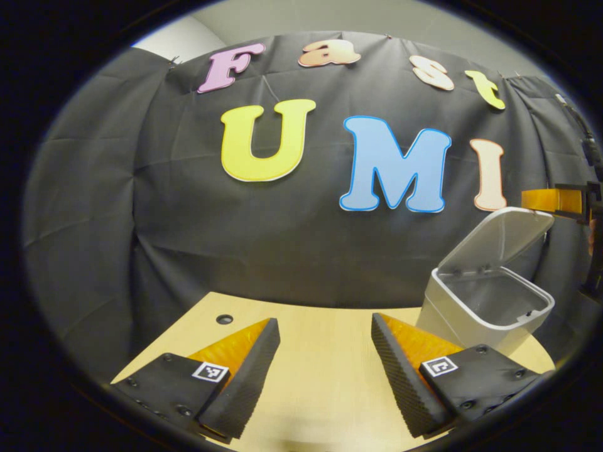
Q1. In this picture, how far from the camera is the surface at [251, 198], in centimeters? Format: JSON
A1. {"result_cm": 62.7}

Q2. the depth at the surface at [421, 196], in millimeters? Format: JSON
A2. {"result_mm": 547}

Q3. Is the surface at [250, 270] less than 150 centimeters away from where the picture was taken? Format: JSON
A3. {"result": true}

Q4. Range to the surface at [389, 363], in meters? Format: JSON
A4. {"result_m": 0.083}

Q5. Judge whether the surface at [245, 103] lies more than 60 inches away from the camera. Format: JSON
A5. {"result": false}

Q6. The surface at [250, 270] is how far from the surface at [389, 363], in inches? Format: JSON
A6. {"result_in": 25.0}

